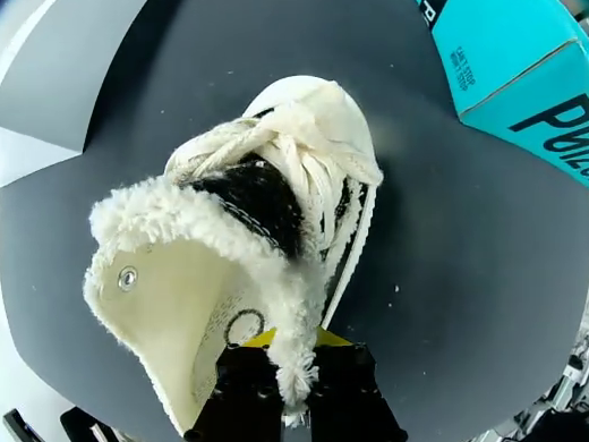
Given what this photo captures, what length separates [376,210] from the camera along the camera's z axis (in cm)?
17.0

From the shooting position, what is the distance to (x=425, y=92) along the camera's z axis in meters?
0.17

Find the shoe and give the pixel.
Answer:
[264,229]

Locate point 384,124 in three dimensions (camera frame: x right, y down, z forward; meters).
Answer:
(0.072, -0.079, 0.173)

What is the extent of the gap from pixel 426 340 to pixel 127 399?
325 mm

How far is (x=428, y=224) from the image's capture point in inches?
6.63

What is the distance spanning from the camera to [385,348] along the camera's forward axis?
0.16m

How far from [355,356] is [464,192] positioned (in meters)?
0.17

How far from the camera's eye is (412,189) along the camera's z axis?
0.17m

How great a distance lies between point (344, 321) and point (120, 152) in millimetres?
248

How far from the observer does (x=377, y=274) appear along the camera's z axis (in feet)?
0.55

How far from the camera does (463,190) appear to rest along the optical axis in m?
0.17

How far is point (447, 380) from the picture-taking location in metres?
0.16

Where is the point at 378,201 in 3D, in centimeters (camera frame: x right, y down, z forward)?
(6.3, -1.5, 17.0)

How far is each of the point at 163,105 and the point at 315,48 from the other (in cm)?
14.7
